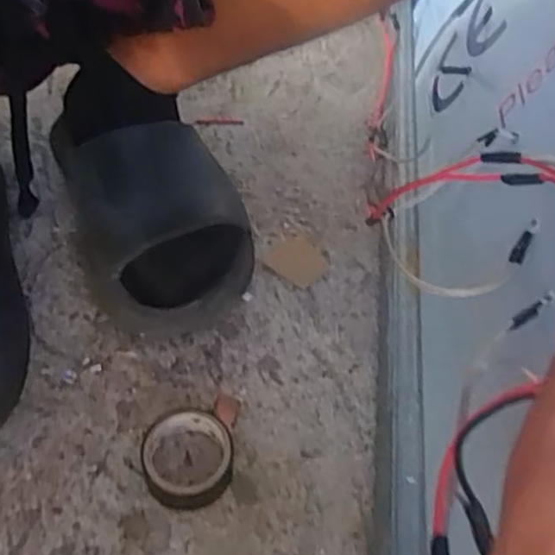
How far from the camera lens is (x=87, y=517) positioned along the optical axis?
38.8cm

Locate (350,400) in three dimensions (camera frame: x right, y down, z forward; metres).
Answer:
(0.044, 0.074, 0.444)

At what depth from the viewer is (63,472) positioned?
404 millimetres

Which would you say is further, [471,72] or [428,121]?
[428,121]

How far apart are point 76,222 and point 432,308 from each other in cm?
26.9

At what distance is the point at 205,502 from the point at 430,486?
0.401 ft

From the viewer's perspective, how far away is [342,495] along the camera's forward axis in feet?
1.327

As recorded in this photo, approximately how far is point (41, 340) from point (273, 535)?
19.3cm

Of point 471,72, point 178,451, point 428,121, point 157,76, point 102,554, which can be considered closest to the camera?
point 102,554

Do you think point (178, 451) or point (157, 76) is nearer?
point (178, 451)

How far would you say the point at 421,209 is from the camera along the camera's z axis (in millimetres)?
507

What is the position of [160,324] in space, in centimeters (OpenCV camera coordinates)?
(-7.3, 2.8, 43.2)

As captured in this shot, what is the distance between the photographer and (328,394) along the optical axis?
0.446 meters

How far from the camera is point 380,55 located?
72.7 centimetres

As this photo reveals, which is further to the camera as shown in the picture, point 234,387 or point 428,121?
point 428,121

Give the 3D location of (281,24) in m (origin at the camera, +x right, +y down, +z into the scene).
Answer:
(0.003, -0.144, 0.378)

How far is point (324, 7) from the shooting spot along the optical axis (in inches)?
13.63

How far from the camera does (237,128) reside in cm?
62.8

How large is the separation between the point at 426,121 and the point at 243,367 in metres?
0.276

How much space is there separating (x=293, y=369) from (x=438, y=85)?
0.279m

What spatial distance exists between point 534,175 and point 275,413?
21.2cm

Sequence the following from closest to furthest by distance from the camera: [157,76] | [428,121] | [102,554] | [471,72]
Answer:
[102,554] < [157,76] < [471,72] < [428,121]

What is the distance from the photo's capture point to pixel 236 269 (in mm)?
470
